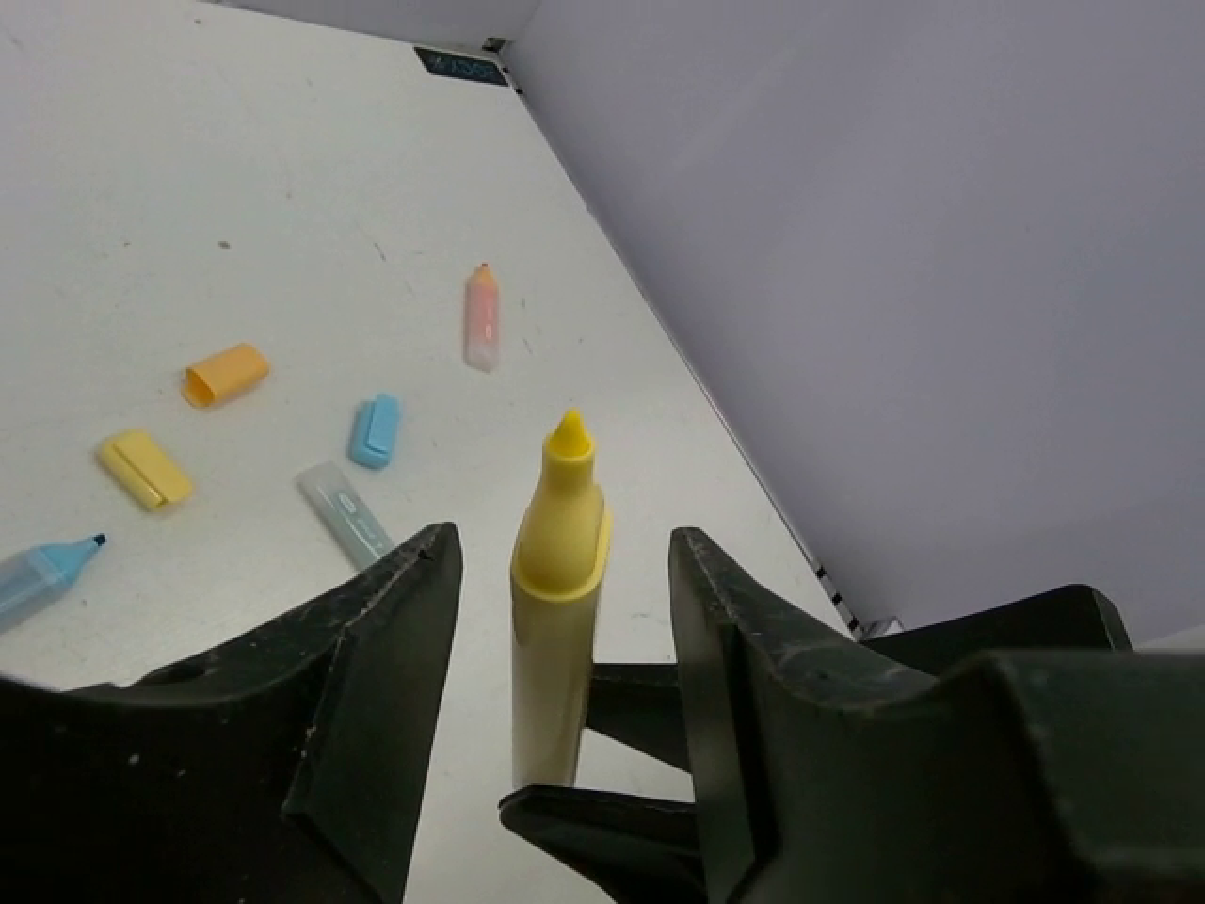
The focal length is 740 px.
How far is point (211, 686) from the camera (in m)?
0.069
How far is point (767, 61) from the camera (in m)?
0.662
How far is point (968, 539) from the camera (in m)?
0.670
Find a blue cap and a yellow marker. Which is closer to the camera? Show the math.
Blue cap: pixel (373, 434), depth ≈ 44.7 cm
Yellow marker: pixel (562, 545), depth ≈ 10.6 cm
Depths: 10.6 < 44.7
Closer: yellow marker
